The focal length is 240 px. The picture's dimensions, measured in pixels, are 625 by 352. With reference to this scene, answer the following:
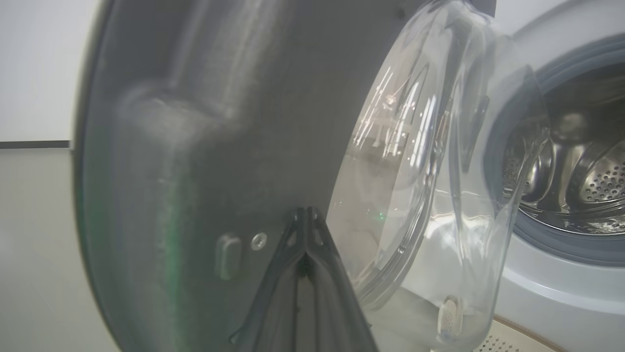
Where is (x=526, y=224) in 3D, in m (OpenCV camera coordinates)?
(0.374, 0.059, 0.409)

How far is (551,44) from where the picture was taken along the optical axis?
0.307m

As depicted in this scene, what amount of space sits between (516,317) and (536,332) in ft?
0.125

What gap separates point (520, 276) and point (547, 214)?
0.125m

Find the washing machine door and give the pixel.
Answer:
[195, 146]

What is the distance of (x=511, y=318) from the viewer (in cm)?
45.7

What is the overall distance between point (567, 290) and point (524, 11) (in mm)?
448

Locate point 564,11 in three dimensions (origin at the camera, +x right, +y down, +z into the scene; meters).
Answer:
(0.328, -0.233, 0.287)

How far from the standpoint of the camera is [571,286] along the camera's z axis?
0.385 metres

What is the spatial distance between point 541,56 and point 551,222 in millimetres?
263

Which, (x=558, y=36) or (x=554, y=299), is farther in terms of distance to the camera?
(x=554, y=299)

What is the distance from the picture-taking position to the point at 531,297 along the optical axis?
423 millimetres

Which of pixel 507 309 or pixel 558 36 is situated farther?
pixel 507 309

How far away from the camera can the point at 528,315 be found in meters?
0.436

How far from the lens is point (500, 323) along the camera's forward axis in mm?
456

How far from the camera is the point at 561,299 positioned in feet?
1.296

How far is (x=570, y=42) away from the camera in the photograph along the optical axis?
295 mm
